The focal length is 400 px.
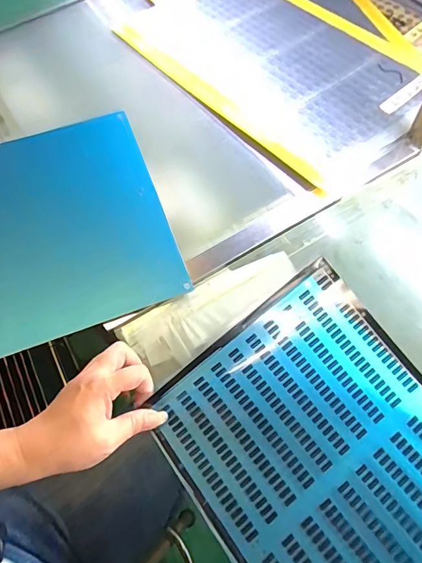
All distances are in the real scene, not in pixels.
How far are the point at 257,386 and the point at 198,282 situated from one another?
143 mm

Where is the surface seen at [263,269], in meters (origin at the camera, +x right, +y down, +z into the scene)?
(0.065, -0.015, 0.485)

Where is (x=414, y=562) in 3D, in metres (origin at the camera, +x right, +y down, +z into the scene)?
(0.169, 0.232, 0.330)

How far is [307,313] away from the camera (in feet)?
1.272

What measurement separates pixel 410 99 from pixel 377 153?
12.2 centimetres

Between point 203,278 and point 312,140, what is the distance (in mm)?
262

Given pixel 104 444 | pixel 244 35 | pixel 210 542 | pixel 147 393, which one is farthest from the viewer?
pixel 210 542

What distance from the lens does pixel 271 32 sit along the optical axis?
708mm

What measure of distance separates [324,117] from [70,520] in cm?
60.9

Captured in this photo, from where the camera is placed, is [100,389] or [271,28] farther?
[271,28]

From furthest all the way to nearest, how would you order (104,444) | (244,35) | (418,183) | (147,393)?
(244,35) > (418,183) > (147,393) > (104,444)

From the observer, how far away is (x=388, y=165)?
21.40 inches

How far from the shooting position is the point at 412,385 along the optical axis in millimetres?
380

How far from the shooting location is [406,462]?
1.182ft

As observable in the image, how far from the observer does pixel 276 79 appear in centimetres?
62.9

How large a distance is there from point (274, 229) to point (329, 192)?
0.096 meters

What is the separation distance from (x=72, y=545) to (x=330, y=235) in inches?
17.95

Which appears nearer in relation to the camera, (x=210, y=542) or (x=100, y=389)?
(x=100, y=389)

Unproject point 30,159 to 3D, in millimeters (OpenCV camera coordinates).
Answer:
(-263, -177, 581)

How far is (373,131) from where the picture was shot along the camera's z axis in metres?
0.564

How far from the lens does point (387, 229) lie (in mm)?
497

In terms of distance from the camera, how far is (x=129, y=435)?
0.378 m

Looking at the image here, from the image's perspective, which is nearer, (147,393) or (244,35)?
(147,393)
